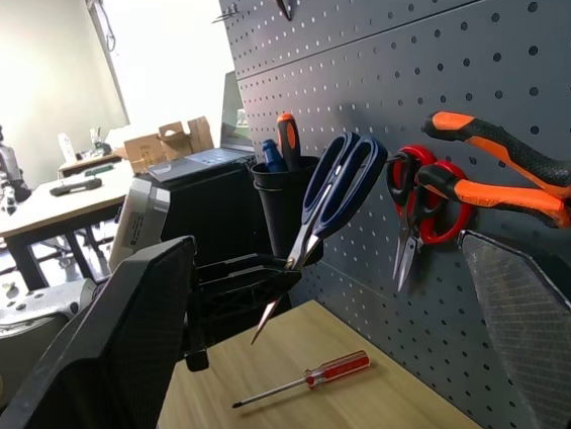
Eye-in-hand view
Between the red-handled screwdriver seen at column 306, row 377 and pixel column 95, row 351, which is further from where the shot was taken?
The red-handled screwdriver seen at column 306, row 377
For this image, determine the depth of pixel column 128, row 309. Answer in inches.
Around 2.7 inches
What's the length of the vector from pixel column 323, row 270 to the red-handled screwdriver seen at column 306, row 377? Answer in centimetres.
Around 17.2 centimetres
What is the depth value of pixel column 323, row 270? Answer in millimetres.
Around 615 millimetres
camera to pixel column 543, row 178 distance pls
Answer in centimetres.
Around 20.7 centimetres
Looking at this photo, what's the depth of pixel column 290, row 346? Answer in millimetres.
Around 578 millimetres
